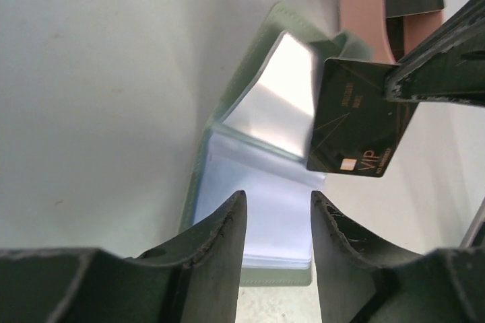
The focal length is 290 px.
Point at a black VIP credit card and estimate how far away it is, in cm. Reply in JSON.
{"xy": [362, 121], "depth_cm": 16.7}
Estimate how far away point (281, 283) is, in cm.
19.6
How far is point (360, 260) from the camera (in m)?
0.062
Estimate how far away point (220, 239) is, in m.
0.086
